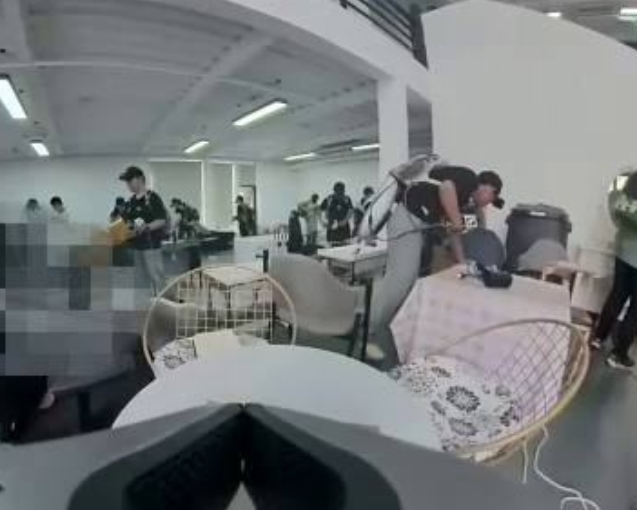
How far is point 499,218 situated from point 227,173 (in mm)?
4412

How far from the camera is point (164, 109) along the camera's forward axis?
353.8cm

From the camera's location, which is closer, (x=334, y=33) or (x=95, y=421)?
(x=95, y=421)

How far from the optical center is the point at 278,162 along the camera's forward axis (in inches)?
210.98

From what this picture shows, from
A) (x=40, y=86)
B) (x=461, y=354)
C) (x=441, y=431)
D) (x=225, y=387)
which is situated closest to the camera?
(x=225, y=387)

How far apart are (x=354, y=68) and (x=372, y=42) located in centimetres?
33.2

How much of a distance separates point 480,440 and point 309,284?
0.760m

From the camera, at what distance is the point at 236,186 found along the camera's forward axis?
5.041 meters

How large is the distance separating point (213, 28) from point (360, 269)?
2645 millimetres

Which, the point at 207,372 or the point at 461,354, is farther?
the point at 461,354

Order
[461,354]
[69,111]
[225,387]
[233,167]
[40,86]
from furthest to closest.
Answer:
1. [233,167]
2. [69,111]
3. [40,86]
4. [461,354]
5. [225,387]

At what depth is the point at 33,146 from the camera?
2913mm

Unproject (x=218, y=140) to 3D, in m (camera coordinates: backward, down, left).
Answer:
(-4.838, -2.236, 1.825)

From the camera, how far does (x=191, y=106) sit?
3410mm

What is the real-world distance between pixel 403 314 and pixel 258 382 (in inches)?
36.21

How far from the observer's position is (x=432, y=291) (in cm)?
117.0

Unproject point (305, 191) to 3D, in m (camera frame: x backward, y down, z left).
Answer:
(-5.699, -1.320, 0.239)

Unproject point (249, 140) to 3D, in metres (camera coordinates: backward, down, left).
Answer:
(-5.066, -2.260, 1.268)

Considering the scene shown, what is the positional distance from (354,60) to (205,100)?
2.291 meters

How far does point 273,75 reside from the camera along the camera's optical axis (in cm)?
303.1

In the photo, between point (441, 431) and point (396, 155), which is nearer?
point (441, 431)

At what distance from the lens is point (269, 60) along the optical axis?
2.679 metres

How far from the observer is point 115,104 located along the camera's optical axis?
295.7 cm
